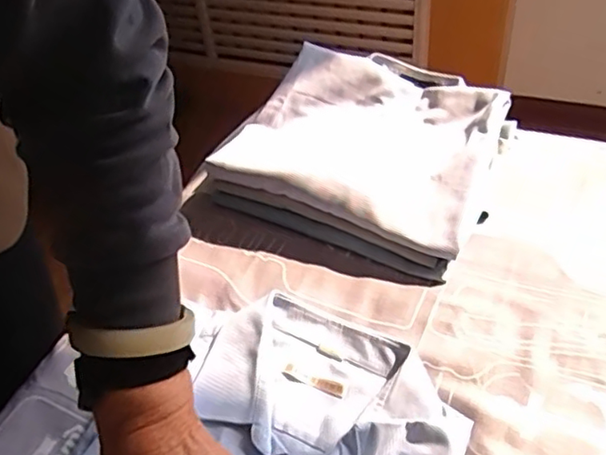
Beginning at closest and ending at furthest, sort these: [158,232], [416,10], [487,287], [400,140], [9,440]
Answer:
[158,232] → [9,440] → [487,287] → [400,140] → [416,10]

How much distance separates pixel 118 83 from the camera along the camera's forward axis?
30.9 cm

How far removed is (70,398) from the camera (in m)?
0.52

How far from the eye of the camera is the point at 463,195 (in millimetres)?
594

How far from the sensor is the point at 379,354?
0.53m

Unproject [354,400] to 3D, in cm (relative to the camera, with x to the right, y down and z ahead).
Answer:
(4.2, 14.2, 49.8)

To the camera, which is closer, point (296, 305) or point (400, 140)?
point (296, 305)

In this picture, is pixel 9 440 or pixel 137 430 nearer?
pixel 137 430

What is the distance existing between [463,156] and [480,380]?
0.24 m

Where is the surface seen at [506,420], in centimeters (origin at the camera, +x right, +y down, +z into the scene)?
(16.2, 15.4, 48.0)

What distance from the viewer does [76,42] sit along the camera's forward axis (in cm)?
29.4

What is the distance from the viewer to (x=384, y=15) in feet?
4.52

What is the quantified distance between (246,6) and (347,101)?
2.769ft

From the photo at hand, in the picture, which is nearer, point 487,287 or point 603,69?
point 487,287

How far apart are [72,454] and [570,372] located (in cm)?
41.1

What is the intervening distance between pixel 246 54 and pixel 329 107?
885 millimetres

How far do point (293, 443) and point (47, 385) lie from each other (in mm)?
223

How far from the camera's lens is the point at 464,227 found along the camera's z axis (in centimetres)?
61.8

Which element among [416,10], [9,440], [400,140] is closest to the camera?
[9,440]

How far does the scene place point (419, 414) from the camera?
483 mm

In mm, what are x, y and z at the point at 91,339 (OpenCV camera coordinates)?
(-123, 65, 351)

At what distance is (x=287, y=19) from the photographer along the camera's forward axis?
1464 mm

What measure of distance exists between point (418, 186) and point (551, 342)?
198mm
